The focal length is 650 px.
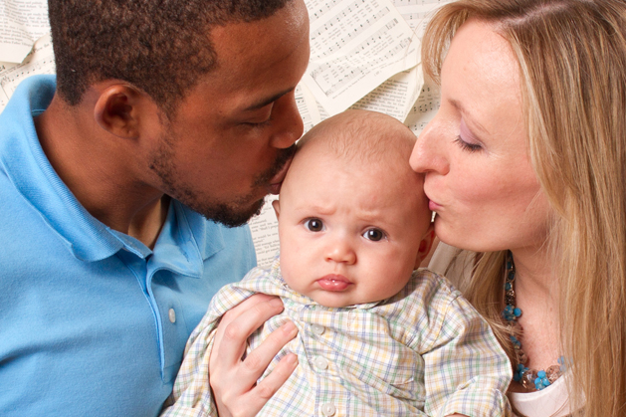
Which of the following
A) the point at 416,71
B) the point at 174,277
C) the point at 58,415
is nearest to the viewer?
the point at 58,415

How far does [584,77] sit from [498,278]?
0.58m

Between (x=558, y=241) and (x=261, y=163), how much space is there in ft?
2.09

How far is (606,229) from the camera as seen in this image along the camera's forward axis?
1241mm

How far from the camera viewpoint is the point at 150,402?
1342 mm

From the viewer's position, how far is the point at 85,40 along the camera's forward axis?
1.28m

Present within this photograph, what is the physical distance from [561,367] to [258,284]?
2.24 ft

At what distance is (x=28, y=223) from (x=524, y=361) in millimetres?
1099

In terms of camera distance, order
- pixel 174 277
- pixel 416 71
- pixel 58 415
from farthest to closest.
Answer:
pixel 416 71 → pixel 174 277 → pixel 58 415

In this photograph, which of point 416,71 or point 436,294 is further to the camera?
point 416,71

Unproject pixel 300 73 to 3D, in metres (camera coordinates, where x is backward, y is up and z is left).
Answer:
(-1.36, 0.28, 0.03)

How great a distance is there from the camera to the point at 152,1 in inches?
47.6

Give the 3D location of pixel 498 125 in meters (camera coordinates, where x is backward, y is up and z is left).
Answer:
(-1.22, 0.15, -0.35)

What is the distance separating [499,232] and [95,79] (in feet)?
2.81

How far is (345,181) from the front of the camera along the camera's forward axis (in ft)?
4.24

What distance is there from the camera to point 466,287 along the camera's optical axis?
1665 mm

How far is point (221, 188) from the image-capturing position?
55.3 inches

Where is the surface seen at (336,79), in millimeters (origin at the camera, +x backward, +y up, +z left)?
(-2437, 482, -89)

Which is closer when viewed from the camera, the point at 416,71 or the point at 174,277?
the point at 174,277

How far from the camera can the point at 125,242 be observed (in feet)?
4.41

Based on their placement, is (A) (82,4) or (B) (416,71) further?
(B) (416,71)

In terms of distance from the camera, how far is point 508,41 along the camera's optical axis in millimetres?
1241

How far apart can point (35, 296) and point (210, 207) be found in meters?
0.40
